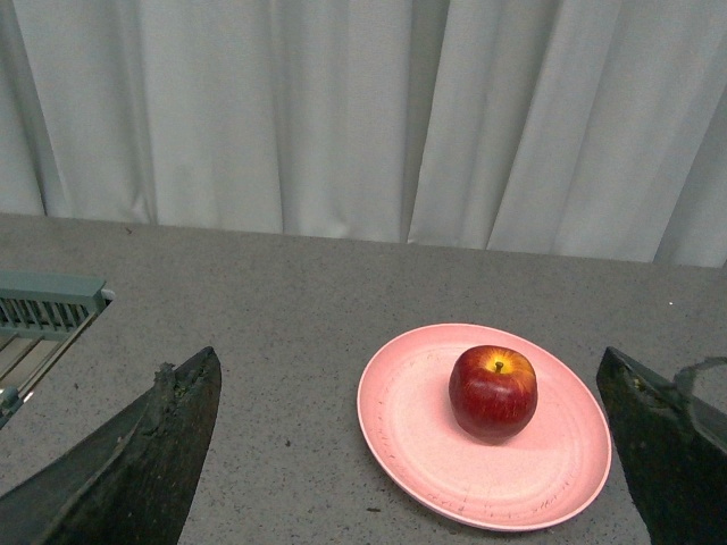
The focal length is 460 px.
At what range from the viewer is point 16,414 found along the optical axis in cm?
42.5

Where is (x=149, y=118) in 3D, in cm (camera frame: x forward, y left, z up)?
(66.4, 31.5, 23.7)

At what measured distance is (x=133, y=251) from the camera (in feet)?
2.248

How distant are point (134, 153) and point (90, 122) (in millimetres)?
73

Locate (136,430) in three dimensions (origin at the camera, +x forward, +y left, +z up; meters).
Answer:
(0.072, 0.036, -0.024)

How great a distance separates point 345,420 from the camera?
0.432m

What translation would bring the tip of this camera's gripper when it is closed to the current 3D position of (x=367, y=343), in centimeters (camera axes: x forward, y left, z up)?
(42.7, 0.5, -5.6)

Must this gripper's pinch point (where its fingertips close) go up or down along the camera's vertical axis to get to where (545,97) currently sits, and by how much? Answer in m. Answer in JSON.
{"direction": "up", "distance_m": 0.256}

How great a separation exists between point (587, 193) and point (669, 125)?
0.427ft

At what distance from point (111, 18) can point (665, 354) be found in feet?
2.737

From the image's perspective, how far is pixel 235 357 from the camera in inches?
19.73

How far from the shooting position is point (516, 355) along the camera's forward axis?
0.406 meters

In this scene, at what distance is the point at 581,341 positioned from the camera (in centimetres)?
55.1

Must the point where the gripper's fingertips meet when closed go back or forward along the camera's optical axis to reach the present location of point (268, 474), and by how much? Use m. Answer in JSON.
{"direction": "forward", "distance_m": 0.280}

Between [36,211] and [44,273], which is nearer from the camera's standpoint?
[44,273]

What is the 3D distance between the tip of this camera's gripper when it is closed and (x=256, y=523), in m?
0.311

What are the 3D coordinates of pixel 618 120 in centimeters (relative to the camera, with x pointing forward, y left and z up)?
(61.1, -34.8, 21.5)

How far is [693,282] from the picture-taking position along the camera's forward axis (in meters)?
0.683

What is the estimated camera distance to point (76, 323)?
23.77 inches

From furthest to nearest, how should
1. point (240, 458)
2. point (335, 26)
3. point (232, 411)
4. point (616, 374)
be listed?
point (335, 26), point (232, 411), point (240, 458), point (616, 374)

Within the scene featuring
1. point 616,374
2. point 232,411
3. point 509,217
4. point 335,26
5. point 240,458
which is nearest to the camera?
point 616,374

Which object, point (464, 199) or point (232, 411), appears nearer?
point (232, 411)

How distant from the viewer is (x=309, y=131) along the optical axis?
0.661 metres

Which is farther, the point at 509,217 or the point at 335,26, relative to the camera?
the point at 509,217

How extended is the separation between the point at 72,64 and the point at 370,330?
556mm

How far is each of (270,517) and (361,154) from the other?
1.608ft

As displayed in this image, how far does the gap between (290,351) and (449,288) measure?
0.802ft
